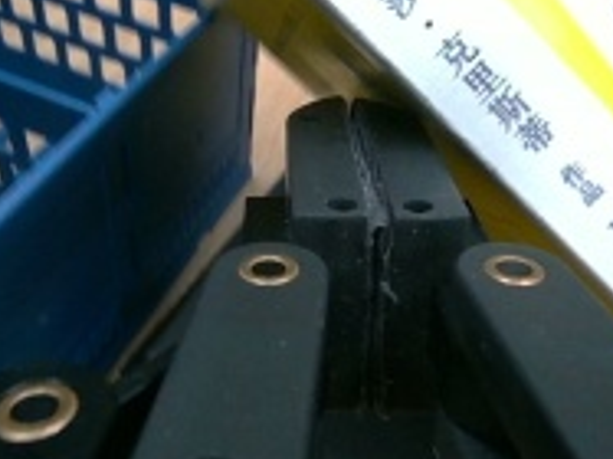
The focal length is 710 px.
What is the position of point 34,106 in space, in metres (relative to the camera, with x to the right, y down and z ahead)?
(-0.076, -0.034, 0.196)

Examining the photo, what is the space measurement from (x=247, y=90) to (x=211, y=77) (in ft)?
0.12

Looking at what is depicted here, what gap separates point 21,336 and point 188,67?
0.292ft

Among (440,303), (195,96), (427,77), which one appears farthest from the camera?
(195,96)

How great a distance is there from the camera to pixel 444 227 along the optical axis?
8.4cm

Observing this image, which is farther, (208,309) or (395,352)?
(395,352)

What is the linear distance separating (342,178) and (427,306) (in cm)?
2.0

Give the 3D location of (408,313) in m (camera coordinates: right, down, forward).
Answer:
(0.013, 0.010, 0.089)

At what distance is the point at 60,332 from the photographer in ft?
0.66

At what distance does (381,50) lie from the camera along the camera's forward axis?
0.11 m

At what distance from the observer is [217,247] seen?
0.28 meters

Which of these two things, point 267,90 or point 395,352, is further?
point 267,90

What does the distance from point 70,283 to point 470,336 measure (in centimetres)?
14.6

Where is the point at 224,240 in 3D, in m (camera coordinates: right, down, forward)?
(-0.032, 0.004, 0.282)

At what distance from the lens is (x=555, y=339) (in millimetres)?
66

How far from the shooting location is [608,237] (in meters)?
0.12

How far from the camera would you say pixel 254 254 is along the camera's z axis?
0.08 metres

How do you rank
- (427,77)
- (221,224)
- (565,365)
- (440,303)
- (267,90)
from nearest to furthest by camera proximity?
(565,365)
(440,303)
(427,77)
(221,224)
(267,90)

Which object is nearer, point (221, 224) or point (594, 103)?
point (594, 103)

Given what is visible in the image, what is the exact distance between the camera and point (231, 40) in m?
0.23

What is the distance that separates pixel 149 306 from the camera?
0.25m
